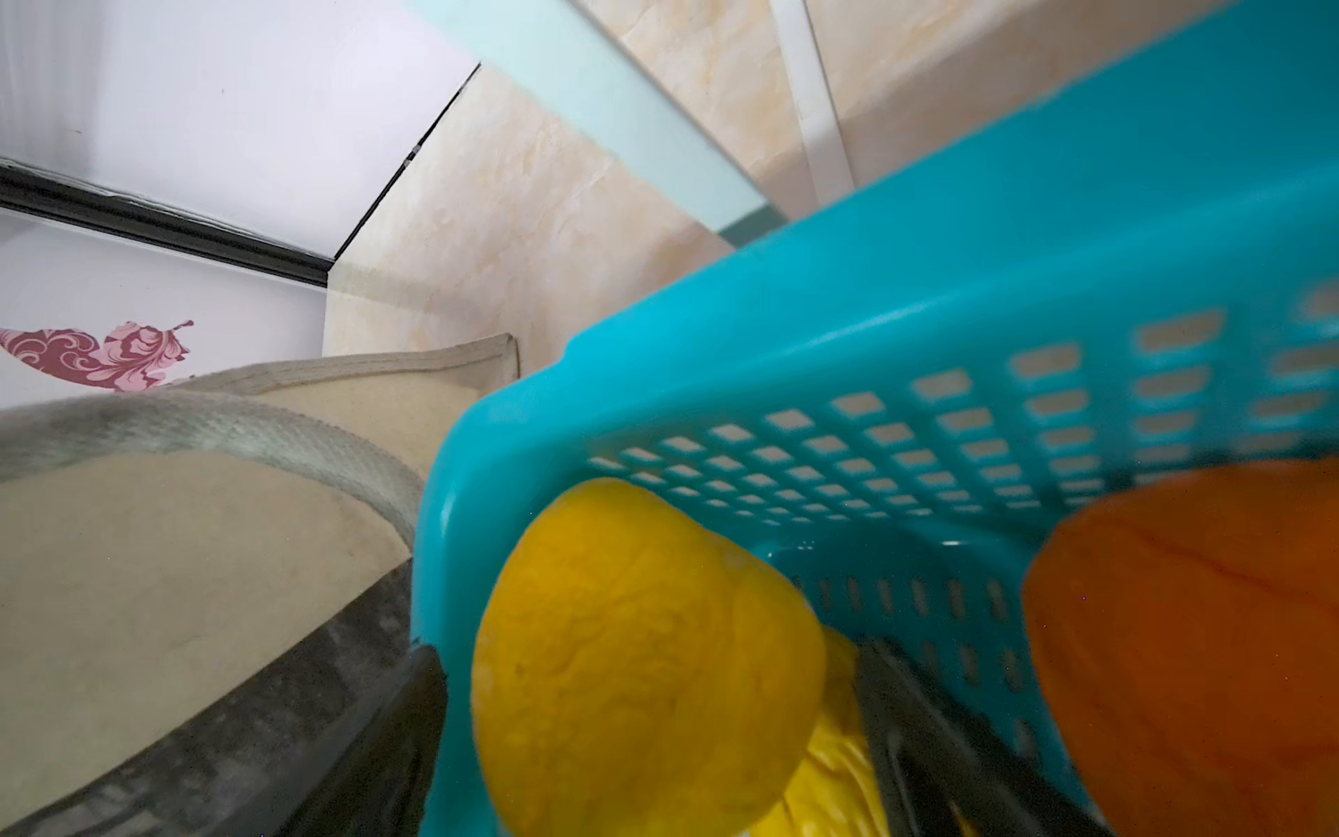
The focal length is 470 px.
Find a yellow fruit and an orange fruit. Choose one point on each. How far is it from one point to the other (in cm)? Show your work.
Yellow fruit: pixel (644, 653), depth ≈ 7.4 cm
Orange fruit: pixel (1196, 653), depth ≈ 6.0 cm
Gap in the image plane ≈ 7.1 cm
Depth gap = 7.4 - 6.0 = 1.4 cm
Straight-line distance = sqrt(gap in the image plane^2 + depth gap^2) = sqrt(7.1^2 + 1.4^2) = 7.2 cm
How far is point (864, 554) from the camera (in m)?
0.141
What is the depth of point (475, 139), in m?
0.367
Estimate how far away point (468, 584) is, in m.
0.112
